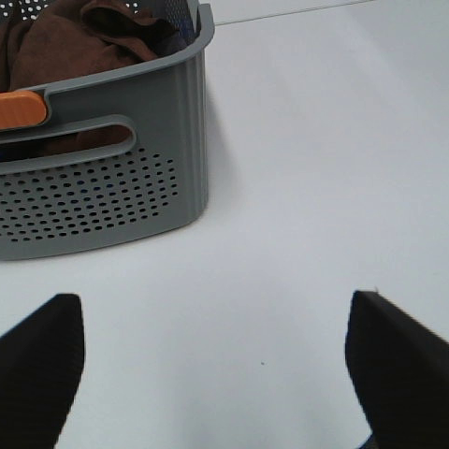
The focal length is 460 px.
### how far to strafe and how far to raise or lower to aim at the towel at 57,47
Give it in cm.
left: 13.9 centimetres / up: 5.5 centimetres

### How far is the grey basket at 94,192 laterally from where the fingertips are (cm)?
left: 9.2 centimetres

### Along the line the hand is pointing, how far ahead of the fingertips does the grey basket at 94,192 lie (cm)?
approx. 24.9 centimetres

### Project the fingertip-to-towel at 57,47 vector onto the approach axis: how long is it (cm)?
approx. 35.3 centimetres

